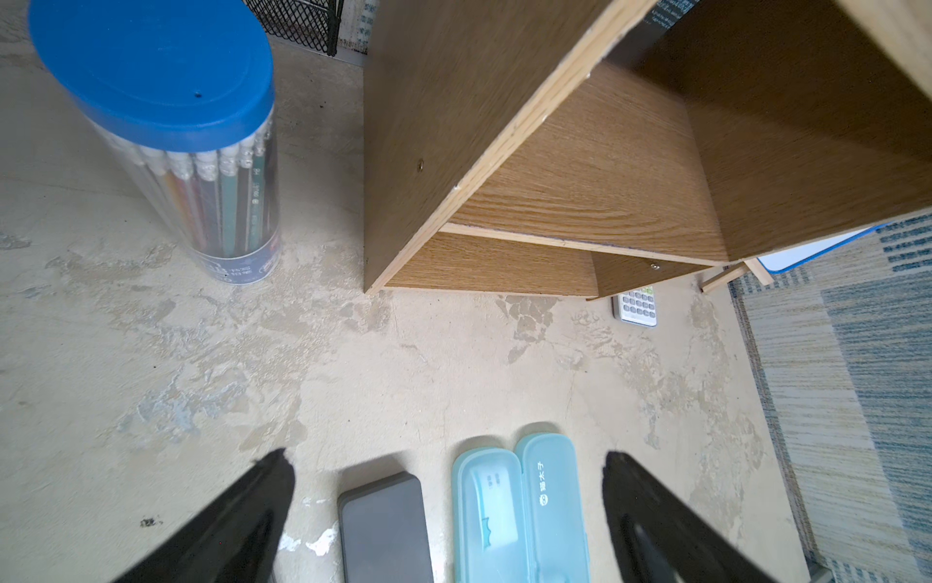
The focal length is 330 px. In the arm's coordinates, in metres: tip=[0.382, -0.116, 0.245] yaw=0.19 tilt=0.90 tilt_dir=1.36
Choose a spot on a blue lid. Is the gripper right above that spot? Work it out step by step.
Blue lid: pixel (175, 127)
Going straight down, the gripper lands at: (339, 427)
Offset right in the image ≈ -0.093 m
Offset up in the image ≈ 0.101 m
Image right, in the arm's axes = (cos(yaw), sin(yaw)) = (cos(0.19), sin(0.19)) = (0.982, 0.189)
Image up, in the arm's axes = (-sin(yaw), cos(yaw)) = (-0.189, 0.982)
Move = offset right * image right + offset up * image up = -0.093 * (0.982, 0.189) + 0.101 * (-0.189, 0.982) = (-0.110, 0.082) m
New position = tip + move = (0.382, -0.116) + (-0.110, 0.082) = (0.272, -0.034) m
Length of the move = sqrt((-0.110)^2 + 0.082^2) = 0.137 m
Lined up (within 0.02 m)? 0.137 >= 0.02, so no
